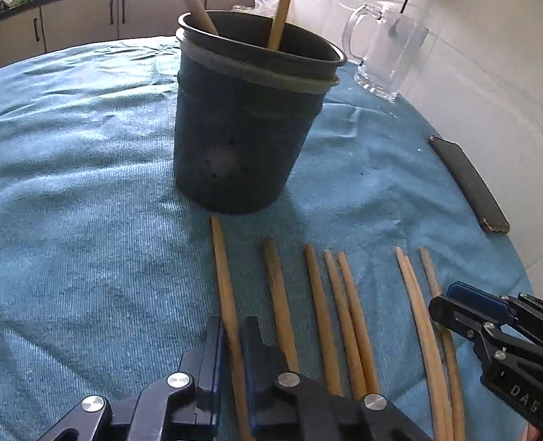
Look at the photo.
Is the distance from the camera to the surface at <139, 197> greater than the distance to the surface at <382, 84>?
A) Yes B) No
B
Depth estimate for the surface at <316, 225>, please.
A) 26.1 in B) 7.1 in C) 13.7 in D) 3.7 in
B
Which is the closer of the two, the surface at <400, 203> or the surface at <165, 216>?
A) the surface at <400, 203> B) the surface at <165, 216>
B
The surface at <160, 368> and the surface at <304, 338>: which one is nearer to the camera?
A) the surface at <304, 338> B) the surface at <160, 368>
B
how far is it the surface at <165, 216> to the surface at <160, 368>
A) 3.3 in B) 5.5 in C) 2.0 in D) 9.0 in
A
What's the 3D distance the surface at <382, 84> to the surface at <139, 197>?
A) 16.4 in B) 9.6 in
A
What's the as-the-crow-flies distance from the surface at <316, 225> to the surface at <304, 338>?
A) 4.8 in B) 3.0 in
B
